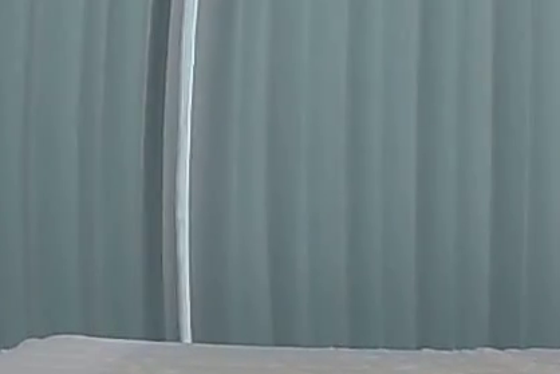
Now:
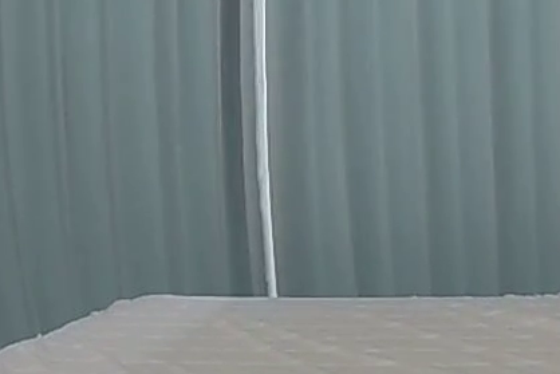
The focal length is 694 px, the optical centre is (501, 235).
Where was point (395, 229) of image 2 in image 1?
[314, 278]
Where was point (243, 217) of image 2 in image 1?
[159, 259]
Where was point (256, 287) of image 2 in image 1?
[169, 332]
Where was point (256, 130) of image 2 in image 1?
[178, 171]
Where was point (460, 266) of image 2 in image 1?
[378, 317]
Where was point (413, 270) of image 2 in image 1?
[330, 320]
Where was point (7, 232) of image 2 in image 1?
out of view
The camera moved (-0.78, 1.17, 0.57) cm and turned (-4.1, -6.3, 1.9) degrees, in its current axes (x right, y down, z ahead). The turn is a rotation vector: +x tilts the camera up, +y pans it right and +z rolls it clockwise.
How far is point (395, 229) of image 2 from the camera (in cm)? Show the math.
In image 1: (314, 278)
Lens distortion: small
Without the rotation = (314, 278) rotated by (4.1, 6.3, -1.9) degrees = (395, 233)
Disparity in y = 233 - 229 = 4 px, too small to triangulate
Estimated depth ≈ 190.4 cm
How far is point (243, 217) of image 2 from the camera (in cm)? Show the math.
In image 1: (159, 259)
Lens distortion: too large to triangulate
Estimated depth ≈ 187.6 cm
